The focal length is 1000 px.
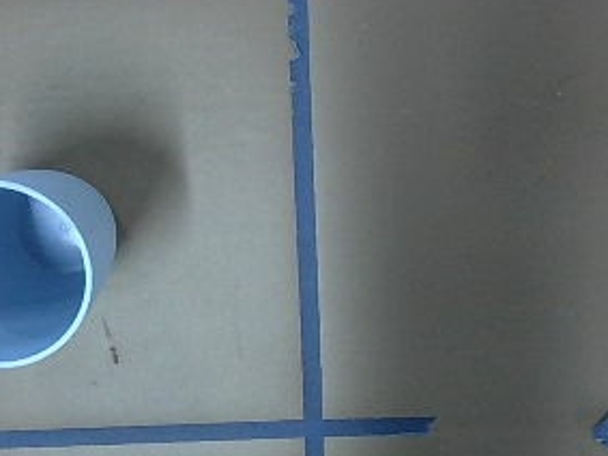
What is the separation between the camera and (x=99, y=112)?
0.498 m

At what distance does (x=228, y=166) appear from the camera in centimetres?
50.1

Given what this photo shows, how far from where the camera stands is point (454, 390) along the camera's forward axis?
522mm

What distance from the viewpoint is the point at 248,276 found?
1.681 feet

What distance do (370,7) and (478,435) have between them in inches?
9.00

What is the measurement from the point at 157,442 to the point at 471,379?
0.169 meters

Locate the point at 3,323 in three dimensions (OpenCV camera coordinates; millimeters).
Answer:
(-136, 43, 452)

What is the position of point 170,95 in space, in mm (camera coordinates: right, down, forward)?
(-66, -66, 495)

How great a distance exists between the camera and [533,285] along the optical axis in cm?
51.0

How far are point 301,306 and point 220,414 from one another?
73 millimetres

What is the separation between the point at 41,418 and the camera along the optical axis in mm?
530

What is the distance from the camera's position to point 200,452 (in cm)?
53.2

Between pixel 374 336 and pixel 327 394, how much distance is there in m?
0.040

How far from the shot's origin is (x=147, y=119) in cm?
49.8

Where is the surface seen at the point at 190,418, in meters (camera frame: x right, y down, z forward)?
(-0.060, 0.101, 0.528)

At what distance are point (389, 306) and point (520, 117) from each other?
0.116m

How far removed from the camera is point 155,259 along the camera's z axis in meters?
0.512

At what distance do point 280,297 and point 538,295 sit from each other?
5.21 inches
